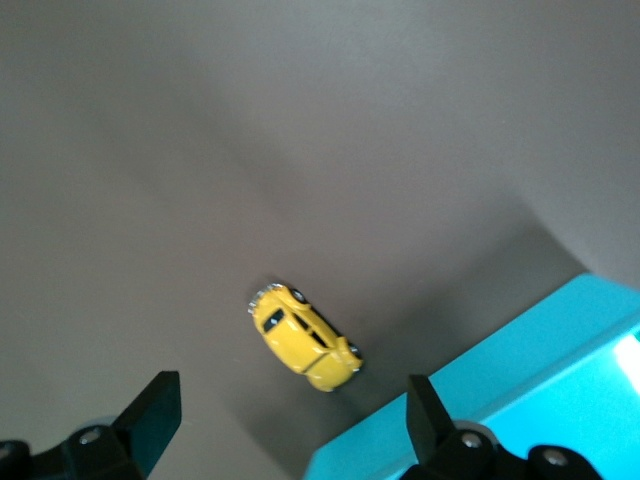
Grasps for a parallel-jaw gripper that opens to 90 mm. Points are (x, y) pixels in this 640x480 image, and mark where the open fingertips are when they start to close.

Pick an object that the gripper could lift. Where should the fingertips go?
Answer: [[297, 377], [318, 292]]

